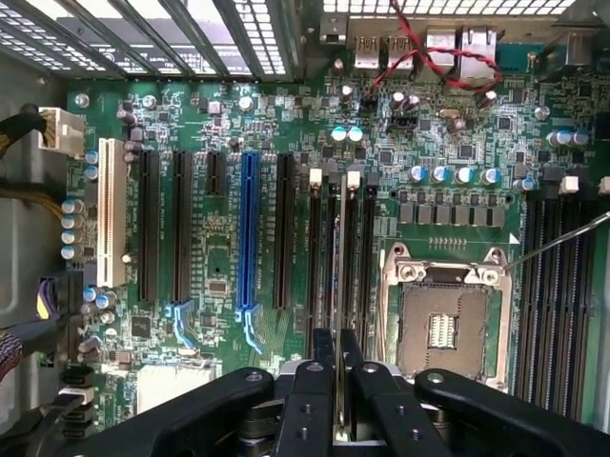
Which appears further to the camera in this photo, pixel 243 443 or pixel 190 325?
pixel 190 325

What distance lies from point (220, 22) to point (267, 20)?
22 mm

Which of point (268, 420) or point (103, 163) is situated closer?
point (268, 420)

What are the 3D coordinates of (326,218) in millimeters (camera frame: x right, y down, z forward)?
(13, -8, 219)

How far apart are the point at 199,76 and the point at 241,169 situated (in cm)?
6.1

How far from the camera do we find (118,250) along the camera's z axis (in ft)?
0.719

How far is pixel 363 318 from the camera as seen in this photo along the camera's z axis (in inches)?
8.68

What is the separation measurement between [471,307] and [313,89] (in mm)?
158

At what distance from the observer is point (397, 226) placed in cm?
22.0

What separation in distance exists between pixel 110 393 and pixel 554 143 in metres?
0.305

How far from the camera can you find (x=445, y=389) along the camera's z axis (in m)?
0.098

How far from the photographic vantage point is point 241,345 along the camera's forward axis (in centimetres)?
22.8

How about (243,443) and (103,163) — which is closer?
(243,443)

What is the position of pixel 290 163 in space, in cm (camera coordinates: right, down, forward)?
(-0.8, -3.9, 21.3)

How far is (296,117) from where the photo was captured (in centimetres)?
22.0

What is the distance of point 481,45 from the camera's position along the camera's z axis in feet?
0.604

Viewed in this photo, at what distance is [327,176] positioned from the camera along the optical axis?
8.58 inches
